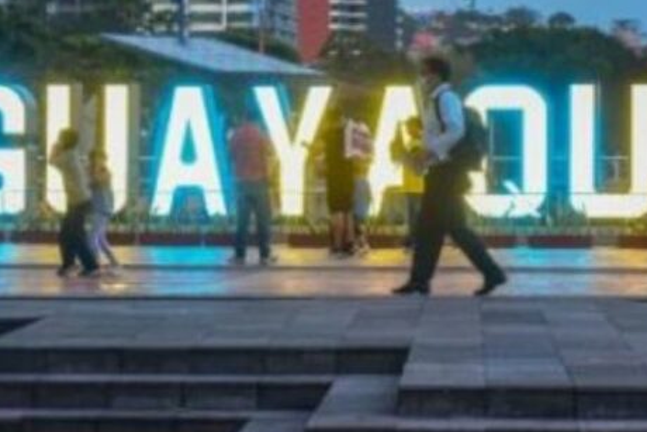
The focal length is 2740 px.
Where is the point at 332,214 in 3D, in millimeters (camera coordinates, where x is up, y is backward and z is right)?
(15, -29459, 98)

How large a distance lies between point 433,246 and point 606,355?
5.44 metres

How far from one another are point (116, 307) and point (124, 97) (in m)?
18.3

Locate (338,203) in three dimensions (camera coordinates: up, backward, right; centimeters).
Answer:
(14, -2919, 16)

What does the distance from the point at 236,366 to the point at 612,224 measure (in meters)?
20.7

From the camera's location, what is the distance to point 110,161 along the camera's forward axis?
35.8 metres

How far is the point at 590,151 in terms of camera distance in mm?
35269

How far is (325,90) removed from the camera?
34779 mm

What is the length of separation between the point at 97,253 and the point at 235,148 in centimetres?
201

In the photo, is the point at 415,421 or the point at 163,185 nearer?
the point at 415,421

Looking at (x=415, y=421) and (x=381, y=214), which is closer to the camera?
(x=415, y=421)

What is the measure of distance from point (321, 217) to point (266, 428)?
72.3ft

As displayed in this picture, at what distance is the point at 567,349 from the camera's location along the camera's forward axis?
47.5 feet

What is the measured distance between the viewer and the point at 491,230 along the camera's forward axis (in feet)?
114

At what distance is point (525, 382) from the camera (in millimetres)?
12544

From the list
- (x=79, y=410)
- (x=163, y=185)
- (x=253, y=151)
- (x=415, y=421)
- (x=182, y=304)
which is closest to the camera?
(x=415, y=421)

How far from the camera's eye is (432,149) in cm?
1891

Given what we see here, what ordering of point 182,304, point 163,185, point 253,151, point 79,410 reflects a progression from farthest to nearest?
point 163,185
point 253,151
point 182,304
point 79,410

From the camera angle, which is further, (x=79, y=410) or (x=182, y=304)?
(x=182, y=304)

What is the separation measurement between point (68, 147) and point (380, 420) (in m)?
12.3

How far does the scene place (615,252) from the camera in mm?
32063

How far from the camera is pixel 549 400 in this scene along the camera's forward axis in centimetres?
1229

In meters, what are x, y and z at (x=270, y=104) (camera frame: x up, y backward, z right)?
(1.45, -35.62, -0.69)
